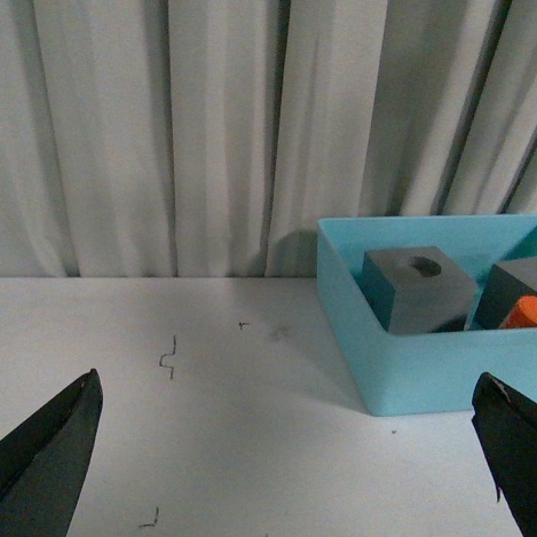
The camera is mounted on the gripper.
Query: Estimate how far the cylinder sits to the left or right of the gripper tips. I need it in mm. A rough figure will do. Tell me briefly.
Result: Close to 279 mm to the right.
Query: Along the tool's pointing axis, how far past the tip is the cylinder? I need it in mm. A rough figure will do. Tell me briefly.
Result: Roughly 286 mm ahead of the tips.
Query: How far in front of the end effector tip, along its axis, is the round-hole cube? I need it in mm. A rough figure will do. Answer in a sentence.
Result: I'd say 323 mm.
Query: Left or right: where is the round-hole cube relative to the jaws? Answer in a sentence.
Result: Pretty sure it's right.
